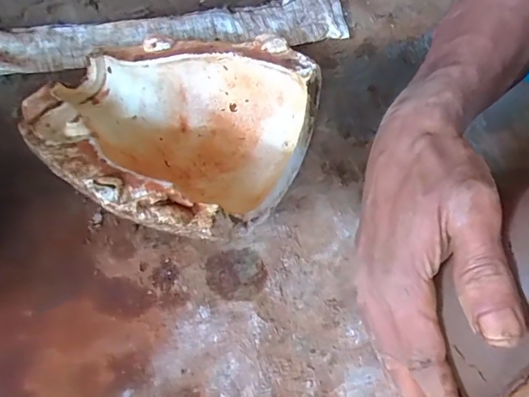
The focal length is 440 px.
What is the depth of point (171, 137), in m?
0.318
